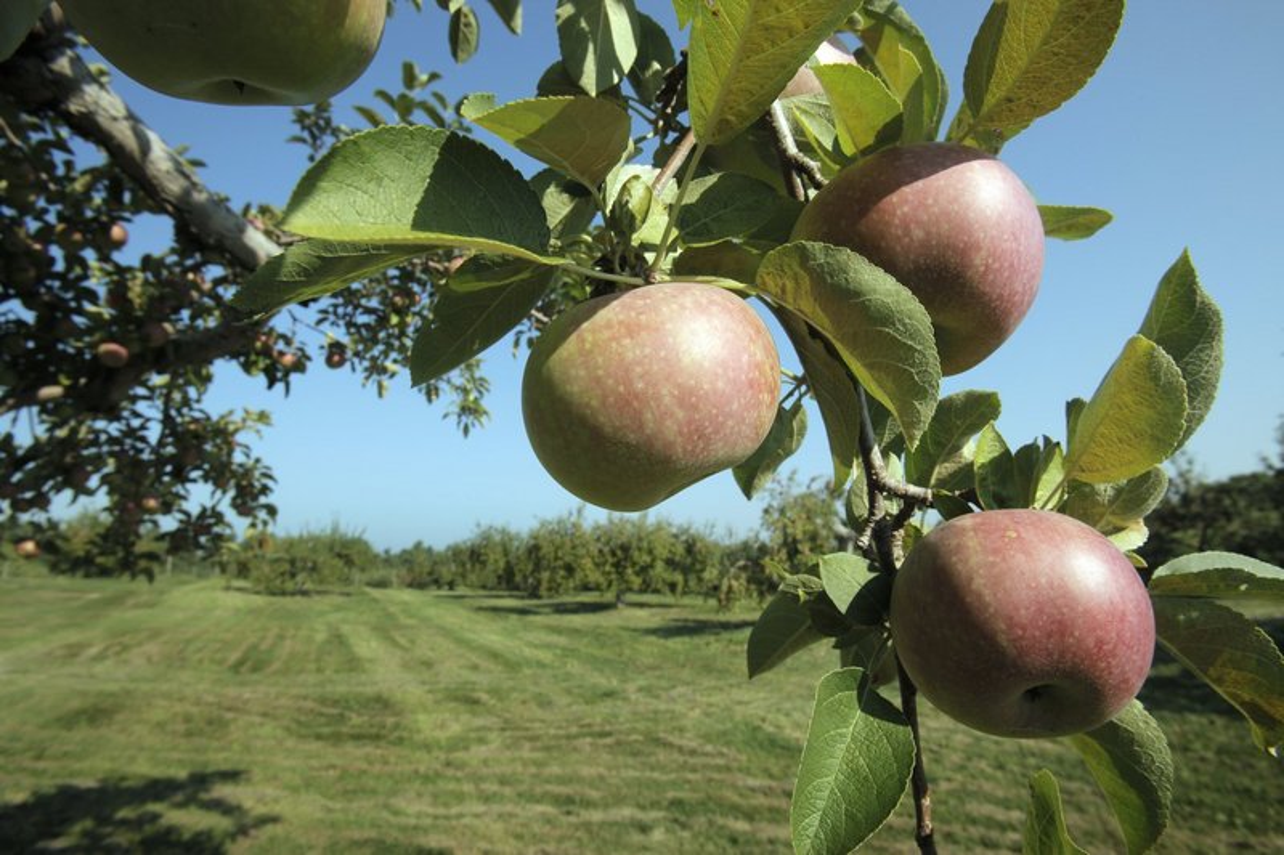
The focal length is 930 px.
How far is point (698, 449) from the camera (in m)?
0.30
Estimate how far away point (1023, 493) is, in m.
0.37
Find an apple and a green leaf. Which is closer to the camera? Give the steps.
Apple: pixel (650, 392), depth ~ 29.1 cm
Green leaf: pixel (419, 196), depth ~ 25.3 cm
Comparison: 25.3 < 29.1
Closer to the camera: green leaf
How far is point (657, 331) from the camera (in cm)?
28.9
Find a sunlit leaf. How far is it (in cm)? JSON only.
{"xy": [862, 324], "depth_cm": 26.6}
